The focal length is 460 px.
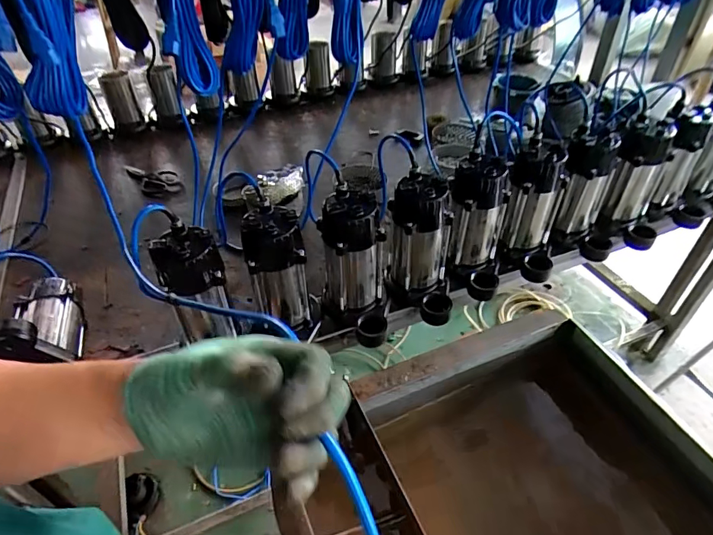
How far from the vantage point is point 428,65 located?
198.7 cm

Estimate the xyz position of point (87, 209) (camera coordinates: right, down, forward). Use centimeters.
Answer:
(-71.4, -15.5, 121.2)

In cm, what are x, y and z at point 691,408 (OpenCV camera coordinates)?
(116.0, 48.9, 157.9)

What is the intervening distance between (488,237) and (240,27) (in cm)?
56.8

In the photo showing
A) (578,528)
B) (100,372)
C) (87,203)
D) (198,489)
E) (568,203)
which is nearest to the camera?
(100,372)

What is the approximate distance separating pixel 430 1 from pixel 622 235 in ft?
2.23

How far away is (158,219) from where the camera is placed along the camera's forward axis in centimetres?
103.5

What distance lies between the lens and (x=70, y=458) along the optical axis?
333 mm

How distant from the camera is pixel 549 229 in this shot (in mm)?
921

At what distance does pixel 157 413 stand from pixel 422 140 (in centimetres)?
127.0

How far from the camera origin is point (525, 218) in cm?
88.9

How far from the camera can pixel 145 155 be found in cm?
132.7

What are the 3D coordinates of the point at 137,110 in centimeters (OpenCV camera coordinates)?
(-63.7, -45.5, 132.5)

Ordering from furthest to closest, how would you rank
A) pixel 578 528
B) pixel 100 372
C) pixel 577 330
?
1. pixel 577 330
2. pixel 578 528
3. pixel 100 372

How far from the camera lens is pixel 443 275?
85.6 centimetres

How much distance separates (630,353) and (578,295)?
35.8 centimetres

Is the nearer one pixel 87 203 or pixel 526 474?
pixel 526 474

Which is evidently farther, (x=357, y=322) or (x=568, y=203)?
(x=568, y=203)

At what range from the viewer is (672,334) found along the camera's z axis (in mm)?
1638

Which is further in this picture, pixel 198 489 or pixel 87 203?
pixel 198 489

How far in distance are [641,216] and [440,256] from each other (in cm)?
50.3

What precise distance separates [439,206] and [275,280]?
288 millimetres

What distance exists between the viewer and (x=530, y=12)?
42.08 inches
